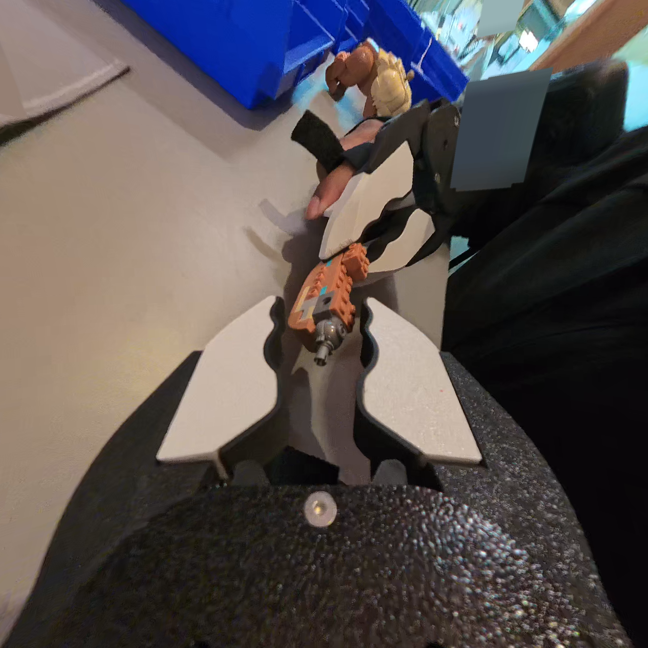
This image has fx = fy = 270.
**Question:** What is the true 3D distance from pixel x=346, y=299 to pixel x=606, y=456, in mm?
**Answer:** ~189 mm

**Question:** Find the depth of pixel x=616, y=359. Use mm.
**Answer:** ~175 mm

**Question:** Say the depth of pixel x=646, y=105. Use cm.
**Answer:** ~291.3 cm

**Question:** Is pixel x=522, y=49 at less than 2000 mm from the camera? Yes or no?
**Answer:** no

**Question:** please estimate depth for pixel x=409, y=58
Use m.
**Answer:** ~0.594 m

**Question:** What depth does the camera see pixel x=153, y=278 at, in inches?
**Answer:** ~6.1 in

